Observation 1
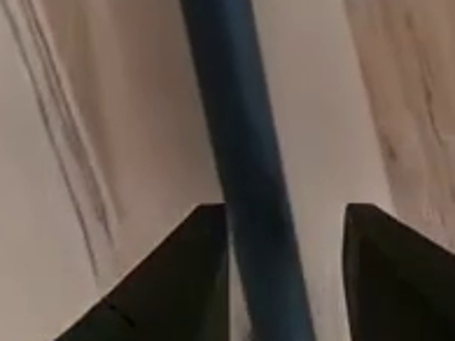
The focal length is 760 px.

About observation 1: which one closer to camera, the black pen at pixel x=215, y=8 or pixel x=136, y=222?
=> The black pen at pixel x=215, y=8
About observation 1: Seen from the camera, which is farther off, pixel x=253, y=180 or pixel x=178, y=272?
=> Pixel x=253, y=180
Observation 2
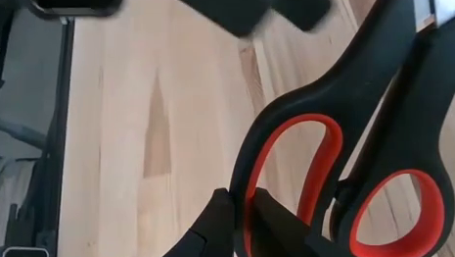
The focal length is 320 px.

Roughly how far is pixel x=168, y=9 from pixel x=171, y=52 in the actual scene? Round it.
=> 6 cm
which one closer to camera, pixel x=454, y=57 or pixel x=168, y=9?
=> Pixel x=454, y=57
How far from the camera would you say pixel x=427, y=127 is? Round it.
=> 10 cm
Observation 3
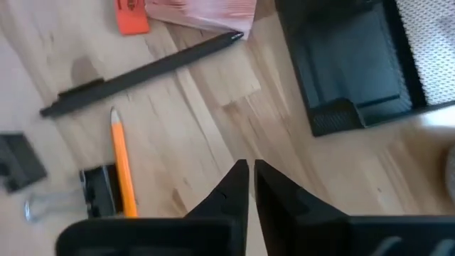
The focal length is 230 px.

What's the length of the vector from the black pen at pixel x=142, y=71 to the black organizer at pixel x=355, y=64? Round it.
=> 16 cm
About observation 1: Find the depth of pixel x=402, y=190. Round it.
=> 11 cm
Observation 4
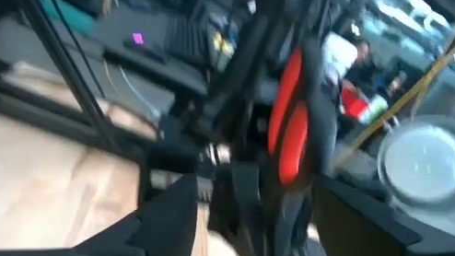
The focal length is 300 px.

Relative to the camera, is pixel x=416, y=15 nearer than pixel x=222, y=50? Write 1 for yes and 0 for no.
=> 0
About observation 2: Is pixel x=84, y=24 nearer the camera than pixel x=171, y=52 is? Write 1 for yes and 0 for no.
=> 0
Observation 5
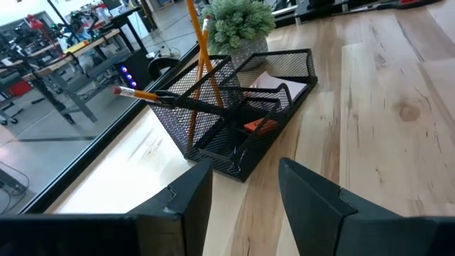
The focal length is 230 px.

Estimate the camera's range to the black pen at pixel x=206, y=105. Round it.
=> 28 cm
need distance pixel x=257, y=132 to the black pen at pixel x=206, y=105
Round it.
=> 7 cm
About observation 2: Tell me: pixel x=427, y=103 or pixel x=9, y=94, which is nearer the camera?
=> Pixel x=427, y=103
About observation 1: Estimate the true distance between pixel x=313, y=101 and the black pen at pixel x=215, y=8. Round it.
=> 2 cm
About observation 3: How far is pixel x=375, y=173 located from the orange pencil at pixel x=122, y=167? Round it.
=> 18 cm
